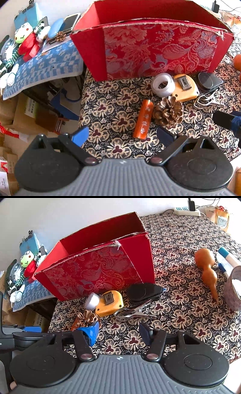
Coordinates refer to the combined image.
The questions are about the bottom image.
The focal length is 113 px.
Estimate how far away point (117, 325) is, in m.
0.223
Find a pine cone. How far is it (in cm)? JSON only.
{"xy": [87, 318], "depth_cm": 20.8}
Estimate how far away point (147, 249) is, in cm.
17.9
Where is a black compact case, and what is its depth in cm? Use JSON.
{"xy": [143, 292], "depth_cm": 23.0}
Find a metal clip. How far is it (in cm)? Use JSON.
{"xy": [134, 313], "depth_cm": 21.1}
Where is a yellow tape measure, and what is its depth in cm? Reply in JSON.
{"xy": [110, 302], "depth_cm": 23.6}
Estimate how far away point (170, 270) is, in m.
0.260
